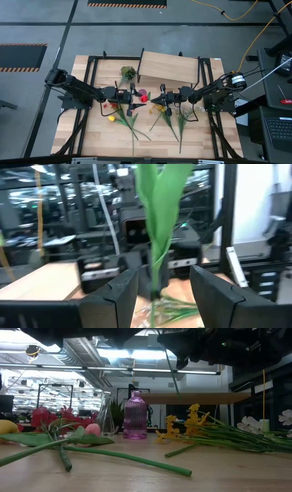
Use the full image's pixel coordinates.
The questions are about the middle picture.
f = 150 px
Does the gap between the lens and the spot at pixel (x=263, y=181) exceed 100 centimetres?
Yes.
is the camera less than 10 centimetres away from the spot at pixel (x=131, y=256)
No.
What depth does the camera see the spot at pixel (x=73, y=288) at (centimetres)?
It's 32.3 centimetres away.
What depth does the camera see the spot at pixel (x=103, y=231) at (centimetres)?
Roughly 96.9 centimetres.
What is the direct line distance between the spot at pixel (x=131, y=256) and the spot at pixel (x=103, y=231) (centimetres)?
They're about 81.7 centimetres apart.
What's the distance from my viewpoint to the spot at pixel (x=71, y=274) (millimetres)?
The depth is 394 millimetres.
